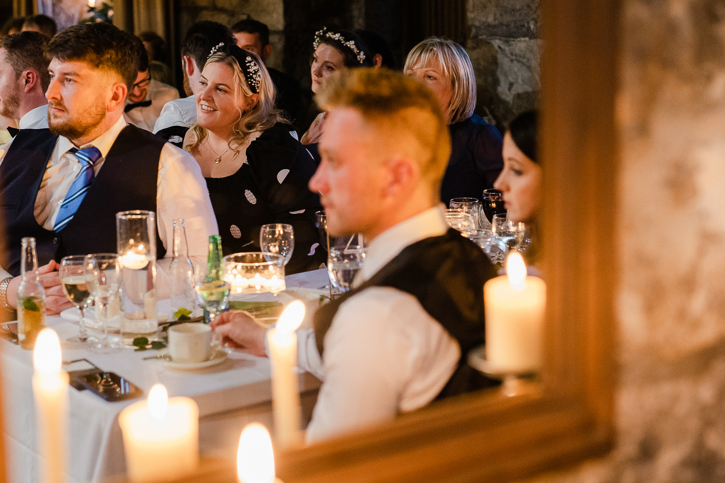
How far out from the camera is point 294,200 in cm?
355

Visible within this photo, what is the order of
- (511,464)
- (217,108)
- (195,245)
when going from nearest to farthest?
1. (511,464)
2. (195,245)
3. (217,108)

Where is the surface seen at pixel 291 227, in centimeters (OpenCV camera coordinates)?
(-23, -4, 281)

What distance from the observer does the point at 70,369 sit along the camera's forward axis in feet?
6.39

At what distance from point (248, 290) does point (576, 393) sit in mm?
1405

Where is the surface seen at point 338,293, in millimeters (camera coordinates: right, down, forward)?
(-69, 146, 2474)

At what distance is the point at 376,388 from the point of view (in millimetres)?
1467

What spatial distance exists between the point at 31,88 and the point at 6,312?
1.27m

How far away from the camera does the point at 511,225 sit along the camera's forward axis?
2836 mm

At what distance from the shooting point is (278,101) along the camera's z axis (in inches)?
193

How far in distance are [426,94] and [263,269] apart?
0.95m

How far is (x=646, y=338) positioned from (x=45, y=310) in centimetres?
169

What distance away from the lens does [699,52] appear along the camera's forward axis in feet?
4.16

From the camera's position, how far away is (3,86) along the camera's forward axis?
3.57 m

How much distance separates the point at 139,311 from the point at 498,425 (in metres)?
1.22

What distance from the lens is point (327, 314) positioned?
5.67 feet

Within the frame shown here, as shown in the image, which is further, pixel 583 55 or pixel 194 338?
pixel 194 338

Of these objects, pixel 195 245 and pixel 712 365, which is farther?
pixel 195 245

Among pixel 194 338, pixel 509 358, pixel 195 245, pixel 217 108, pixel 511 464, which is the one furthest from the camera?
pixel 217 108

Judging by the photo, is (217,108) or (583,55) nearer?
(583,55)

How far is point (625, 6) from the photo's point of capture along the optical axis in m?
1.21

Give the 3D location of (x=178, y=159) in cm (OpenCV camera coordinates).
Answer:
(-63, -28, 300)

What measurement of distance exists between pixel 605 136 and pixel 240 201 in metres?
2.45
